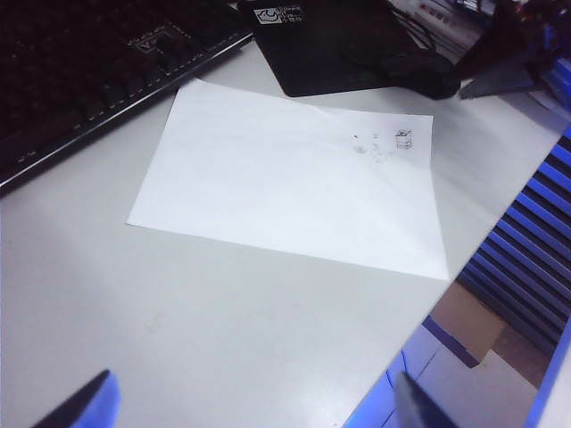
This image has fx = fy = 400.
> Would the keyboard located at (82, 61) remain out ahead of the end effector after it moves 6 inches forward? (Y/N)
Y
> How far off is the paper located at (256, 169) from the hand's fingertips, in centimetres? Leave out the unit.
32.9
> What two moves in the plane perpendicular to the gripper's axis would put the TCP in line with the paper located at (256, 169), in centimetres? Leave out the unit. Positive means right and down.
-3.1, 8.0
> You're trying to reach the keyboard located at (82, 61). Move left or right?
left
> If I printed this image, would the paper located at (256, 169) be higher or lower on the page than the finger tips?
higher
